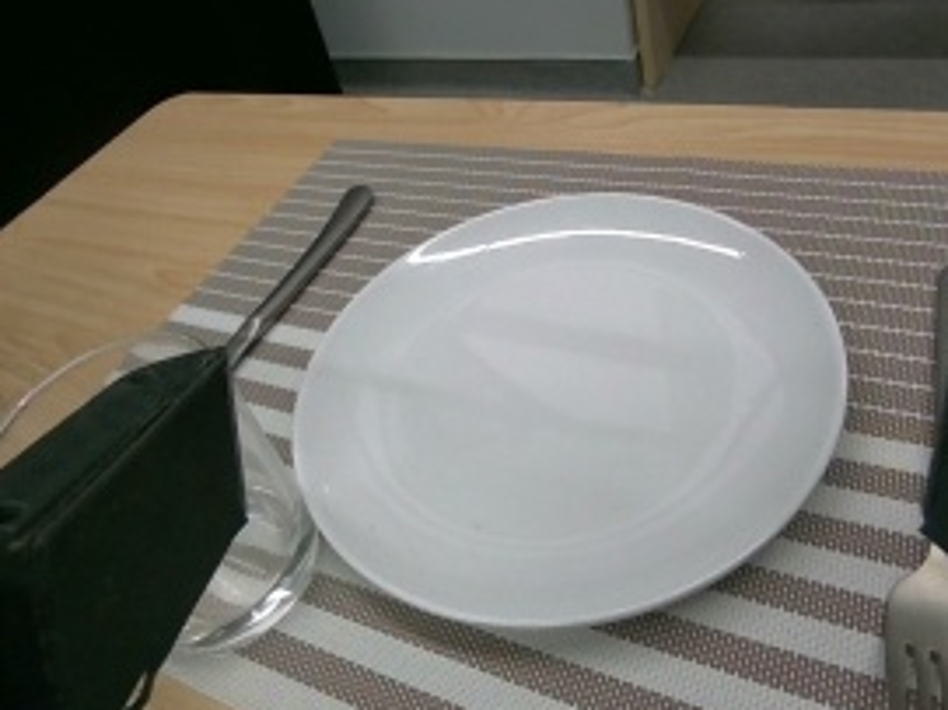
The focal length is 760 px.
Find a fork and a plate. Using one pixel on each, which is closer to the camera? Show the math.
Fork: pixel (932, 613), depth ≈ 20.8 cm
Plate: pixel (571, 400), depth ≈ 28.4 cm
Depths: 20.8 < 28.4
Answer: fork
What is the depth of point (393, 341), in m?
0.324
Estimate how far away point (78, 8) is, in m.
1.173
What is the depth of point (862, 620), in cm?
21.2
